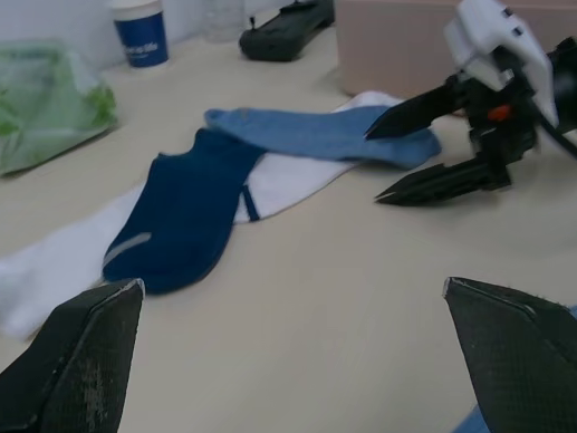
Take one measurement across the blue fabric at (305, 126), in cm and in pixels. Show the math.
Real size ≈ 22.4 cm
Opposite edges: (205, 114), (439, 143)
Size in pixels = √((439 - 205)² + (143 - 114)²) = 236 px
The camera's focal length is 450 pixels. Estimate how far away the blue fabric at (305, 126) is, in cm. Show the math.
Depth = focal length · real size / size in pixels = 450 · 22.4 / 236 = 42.7 cm
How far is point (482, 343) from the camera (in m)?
0.086
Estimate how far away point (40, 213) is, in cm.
37.0
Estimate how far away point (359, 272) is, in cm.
26.9
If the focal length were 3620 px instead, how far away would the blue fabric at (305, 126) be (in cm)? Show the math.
Depth = focal length · real size / size in pixels = 3620 · 22.4 / 236 = 343.6 cm
